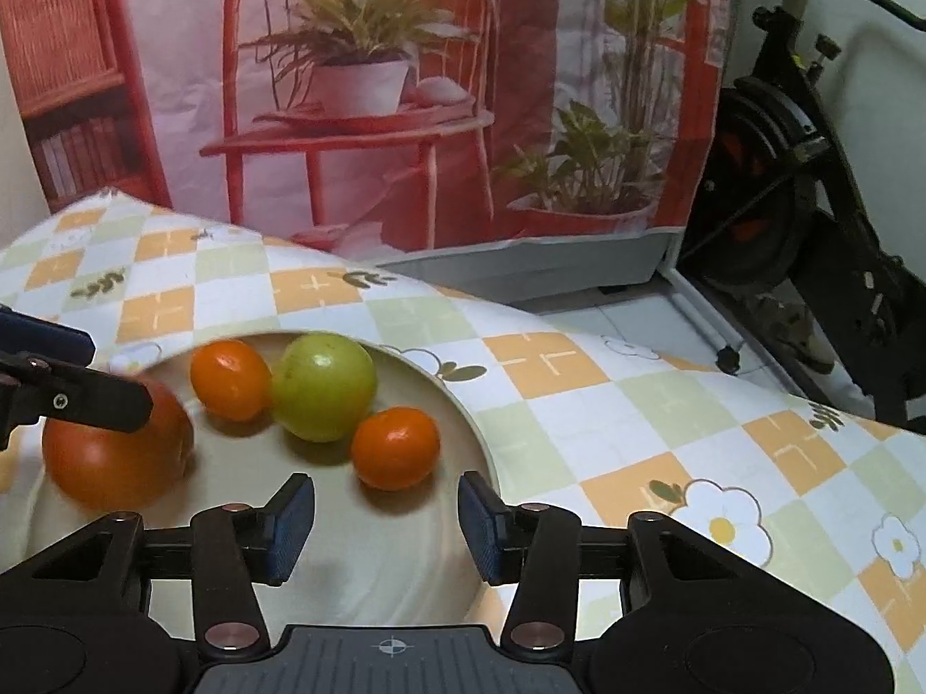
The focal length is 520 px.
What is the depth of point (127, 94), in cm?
61.0
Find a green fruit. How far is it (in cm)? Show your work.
Pixel: (323, 380)
Opposite edges: (324, 333), (324, 441)
Size in pixels = 441 − 333 = 108 px
Real size ≈ 4.6 cm
Distance = focal length × real size ÷ size in pixels = 520 × 4.6 ÷ 108 = 22.1 cm
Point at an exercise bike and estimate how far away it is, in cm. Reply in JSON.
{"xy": [759, 229], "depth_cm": 86.8}
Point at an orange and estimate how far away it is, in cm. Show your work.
Pixel: (396, 446)
Opposite edges: (353, 463), (438, 434)
Size in pixels = √((438 − 353)² + (463 − 434)²) = 90 px
Real size ≈ 3.5 cm
Distance = focal length × real size ÷ size in pixels = 520 × 3.5 ÷ 90 = 20.2 cm
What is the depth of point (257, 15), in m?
0.592
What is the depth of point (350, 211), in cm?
83.5
